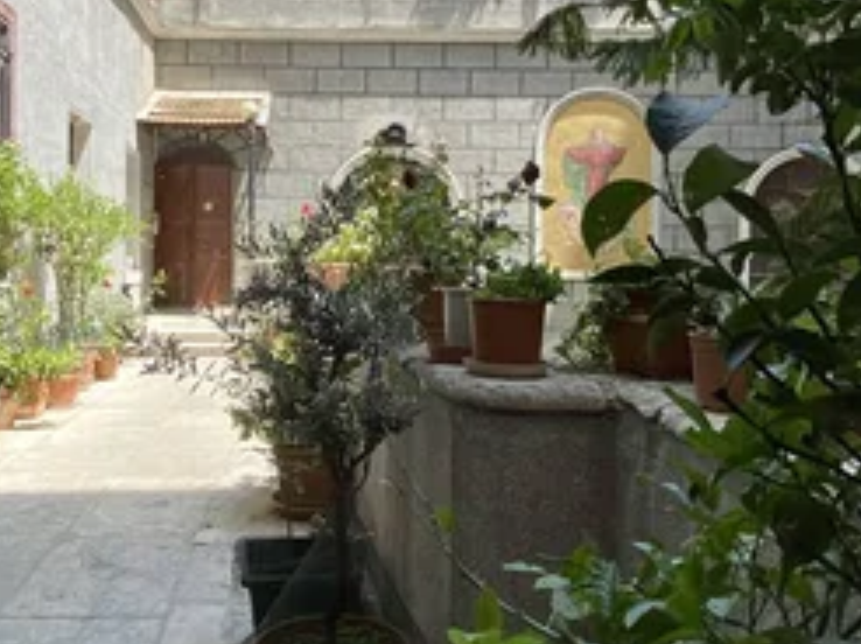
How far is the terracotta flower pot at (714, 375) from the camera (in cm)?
178.0
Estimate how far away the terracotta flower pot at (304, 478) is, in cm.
453.3
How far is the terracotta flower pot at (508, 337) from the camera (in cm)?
249.0
